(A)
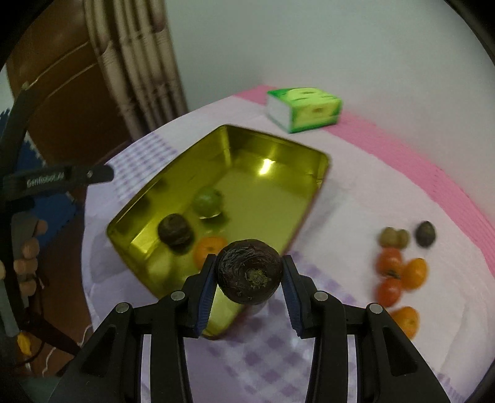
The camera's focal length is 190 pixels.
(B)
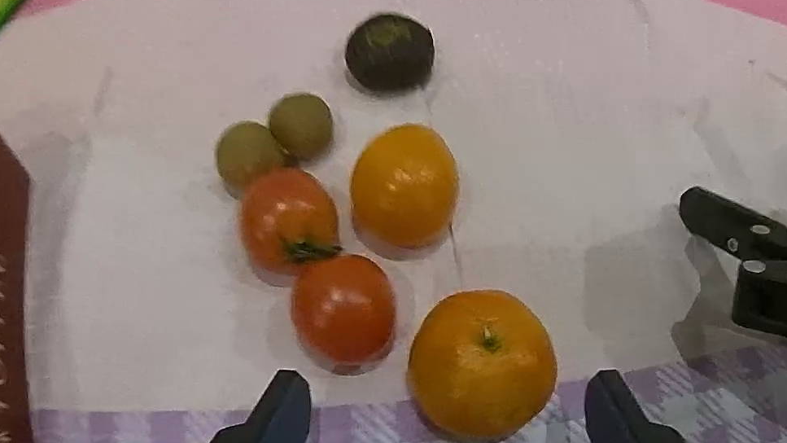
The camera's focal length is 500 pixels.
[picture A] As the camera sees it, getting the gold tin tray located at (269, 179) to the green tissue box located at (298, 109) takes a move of 60 mm right, 137 mm up and 37 mm forward.
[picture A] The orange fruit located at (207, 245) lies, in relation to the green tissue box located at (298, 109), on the left side of it in the image.
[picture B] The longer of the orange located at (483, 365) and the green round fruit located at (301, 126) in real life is the orange.
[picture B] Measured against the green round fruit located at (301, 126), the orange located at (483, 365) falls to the right in the image.
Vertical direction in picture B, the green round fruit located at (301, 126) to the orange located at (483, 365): down.
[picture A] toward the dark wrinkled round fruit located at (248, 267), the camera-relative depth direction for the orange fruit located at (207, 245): closer
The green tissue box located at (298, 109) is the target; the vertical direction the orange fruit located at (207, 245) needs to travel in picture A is up.
